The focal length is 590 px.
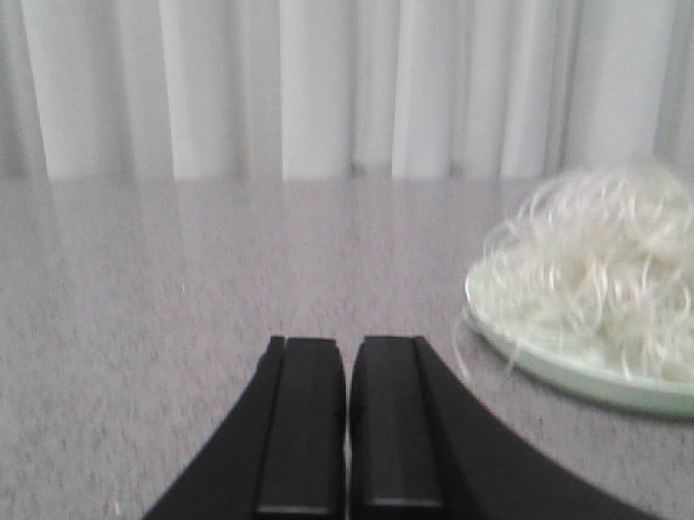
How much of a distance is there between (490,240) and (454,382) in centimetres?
41.7

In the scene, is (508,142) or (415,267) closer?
(415,267)

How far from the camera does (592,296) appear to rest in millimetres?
304

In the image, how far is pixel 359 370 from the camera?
0.11 metres

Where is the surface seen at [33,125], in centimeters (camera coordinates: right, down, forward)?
(-38.1, -16.4, 72.5)

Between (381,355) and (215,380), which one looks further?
(215,380)

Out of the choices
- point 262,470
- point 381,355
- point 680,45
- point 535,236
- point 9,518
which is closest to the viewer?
point 262,470

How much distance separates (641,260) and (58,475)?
0.928 ft

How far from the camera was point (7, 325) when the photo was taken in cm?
36.9

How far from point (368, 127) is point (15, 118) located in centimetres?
43.1

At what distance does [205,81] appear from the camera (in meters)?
0.69

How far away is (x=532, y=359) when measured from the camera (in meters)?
0.30

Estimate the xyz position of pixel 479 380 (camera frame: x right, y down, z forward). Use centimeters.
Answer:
(6.8, 6.1, 30.5)

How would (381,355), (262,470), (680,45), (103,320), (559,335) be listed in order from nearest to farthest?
1. (262,470)
2. (381,355)
3. (559,335)
4. (103,320)
5. (680,45)

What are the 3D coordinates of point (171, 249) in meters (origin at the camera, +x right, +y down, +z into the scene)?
(-0.144, -0.009, 0.491)

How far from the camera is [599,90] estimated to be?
68.6cm

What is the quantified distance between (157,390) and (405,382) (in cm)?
22.7

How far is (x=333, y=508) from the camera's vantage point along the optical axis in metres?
0.07

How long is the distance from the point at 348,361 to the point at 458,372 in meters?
0.06

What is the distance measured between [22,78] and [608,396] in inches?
28.27

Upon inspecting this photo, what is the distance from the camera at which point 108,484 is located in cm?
23.9

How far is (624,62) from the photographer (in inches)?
26.12

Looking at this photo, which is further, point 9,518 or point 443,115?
point 443,115
